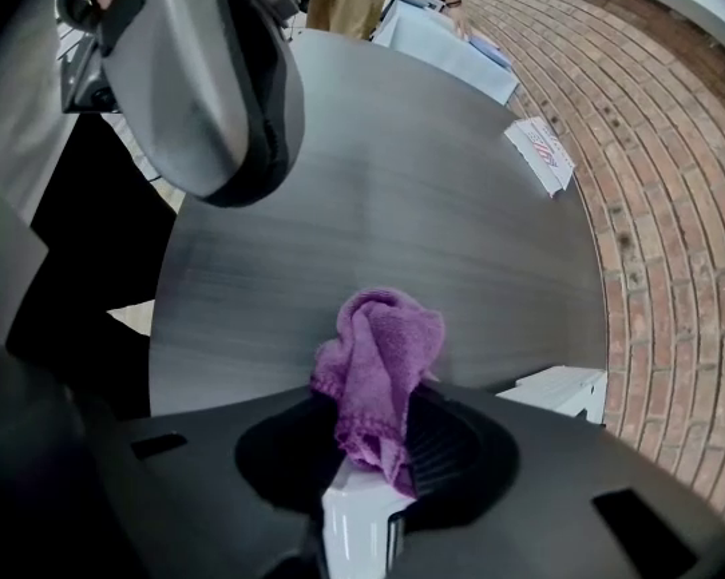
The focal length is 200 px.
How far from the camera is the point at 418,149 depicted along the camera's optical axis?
211mm

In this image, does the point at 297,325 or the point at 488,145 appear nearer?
the point at 297,325

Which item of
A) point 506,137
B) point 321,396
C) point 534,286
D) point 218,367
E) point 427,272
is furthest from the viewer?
point 506,137

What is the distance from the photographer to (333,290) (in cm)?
16.2

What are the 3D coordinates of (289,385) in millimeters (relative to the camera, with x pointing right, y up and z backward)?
(-56, -73, -142)

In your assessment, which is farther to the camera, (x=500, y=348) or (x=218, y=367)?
(x=500, y=348)

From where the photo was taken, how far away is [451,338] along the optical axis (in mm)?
181

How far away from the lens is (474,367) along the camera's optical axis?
183mm

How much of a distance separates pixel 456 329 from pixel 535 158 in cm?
40.4

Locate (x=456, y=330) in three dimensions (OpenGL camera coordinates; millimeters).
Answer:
(93, -42, -184)

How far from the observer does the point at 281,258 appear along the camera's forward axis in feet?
0.51

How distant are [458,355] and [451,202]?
17.0 centimetres

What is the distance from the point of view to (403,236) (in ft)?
0.61

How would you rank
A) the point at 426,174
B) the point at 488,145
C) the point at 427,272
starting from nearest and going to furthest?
the point at 427,272
the point at 426,174
the point at 488,145

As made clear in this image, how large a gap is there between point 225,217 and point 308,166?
90mm

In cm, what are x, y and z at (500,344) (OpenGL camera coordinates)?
(15.7, -6.5, -19.6)

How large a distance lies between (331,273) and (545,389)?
23.7cm

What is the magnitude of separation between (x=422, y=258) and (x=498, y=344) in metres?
0.13

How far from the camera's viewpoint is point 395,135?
20.6 centimetres

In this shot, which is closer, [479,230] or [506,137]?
[479,230]

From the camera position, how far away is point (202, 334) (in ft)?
0.43

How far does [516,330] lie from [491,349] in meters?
0.05

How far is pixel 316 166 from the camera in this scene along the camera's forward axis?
0.573 feet
